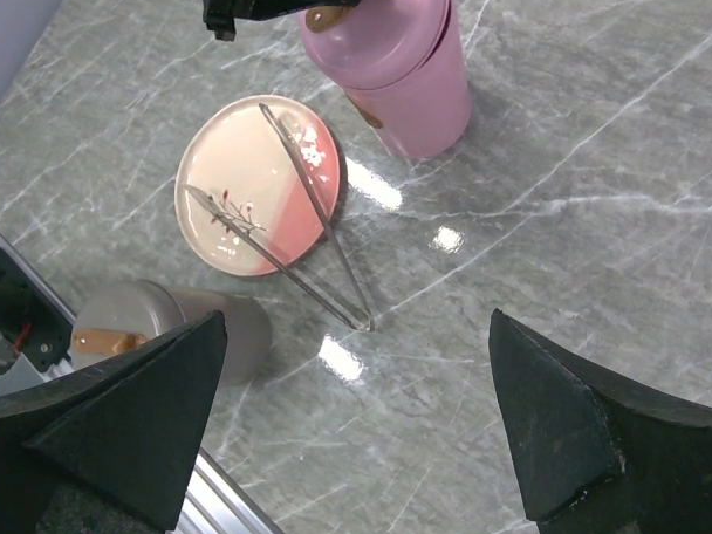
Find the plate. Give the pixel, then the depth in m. (221, 163), 0.548 meters
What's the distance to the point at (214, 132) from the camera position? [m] Somewhere near 0.556 meters.
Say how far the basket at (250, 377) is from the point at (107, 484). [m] I can't spot any basket.
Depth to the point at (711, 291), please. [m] Looks like 0.387 meters.
